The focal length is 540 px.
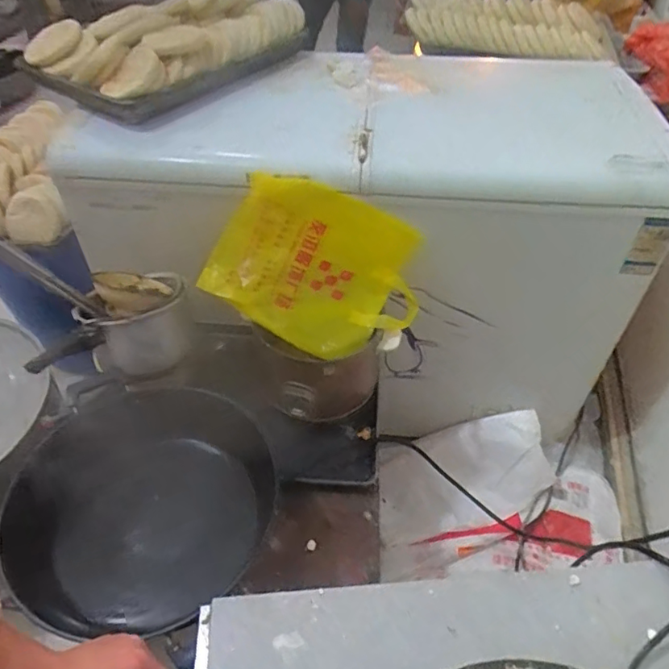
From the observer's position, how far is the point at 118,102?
3.086 ft

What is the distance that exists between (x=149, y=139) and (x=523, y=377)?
97.9 centimetres

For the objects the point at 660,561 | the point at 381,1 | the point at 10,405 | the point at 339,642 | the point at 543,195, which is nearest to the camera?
the point at 339,642

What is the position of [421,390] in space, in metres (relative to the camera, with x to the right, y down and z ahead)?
(0.222, 0.143, 1.389)

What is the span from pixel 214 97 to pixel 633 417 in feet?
4.350

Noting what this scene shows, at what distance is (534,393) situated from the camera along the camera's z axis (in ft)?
4.479

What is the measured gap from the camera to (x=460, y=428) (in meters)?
1.460

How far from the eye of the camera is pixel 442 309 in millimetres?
1178

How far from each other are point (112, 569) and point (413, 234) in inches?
28.89

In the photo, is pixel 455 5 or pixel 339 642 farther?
pixel 455 5

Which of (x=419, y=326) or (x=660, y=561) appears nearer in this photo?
(x=660, y=561)

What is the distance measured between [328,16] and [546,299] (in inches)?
57.48

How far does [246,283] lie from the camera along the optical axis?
3.290 feet

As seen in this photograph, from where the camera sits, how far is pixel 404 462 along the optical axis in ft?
4.897

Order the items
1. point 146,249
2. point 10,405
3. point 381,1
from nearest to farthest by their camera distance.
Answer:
point 10,405, point 146,249, point 381,1

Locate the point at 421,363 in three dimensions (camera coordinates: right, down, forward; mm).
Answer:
(213, 70, 1321)

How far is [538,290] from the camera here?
3.718 feet

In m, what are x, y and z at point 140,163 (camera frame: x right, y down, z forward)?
(-0.345, -0.305, 0.965)

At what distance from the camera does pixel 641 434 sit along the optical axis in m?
1.433

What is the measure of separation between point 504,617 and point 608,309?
80.0 centimetres

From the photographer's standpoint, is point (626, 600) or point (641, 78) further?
point (641, 78)

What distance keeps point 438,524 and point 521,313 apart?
22.67 inches

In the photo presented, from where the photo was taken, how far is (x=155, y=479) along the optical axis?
2.878 feet
